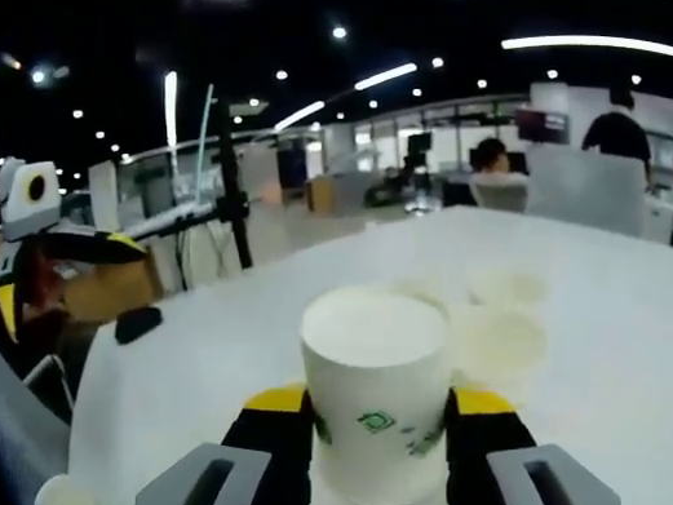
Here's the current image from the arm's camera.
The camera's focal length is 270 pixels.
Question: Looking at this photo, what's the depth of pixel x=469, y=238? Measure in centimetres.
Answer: 59.2 cm from the camera.

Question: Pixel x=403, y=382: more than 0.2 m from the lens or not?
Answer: no

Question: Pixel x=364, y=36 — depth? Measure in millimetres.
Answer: Roughly 2866 mm.

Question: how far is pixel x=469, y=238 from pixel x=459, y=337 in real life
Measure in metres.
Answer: ~0.517 m

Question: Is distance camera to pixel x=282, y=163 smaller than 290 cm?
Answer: no

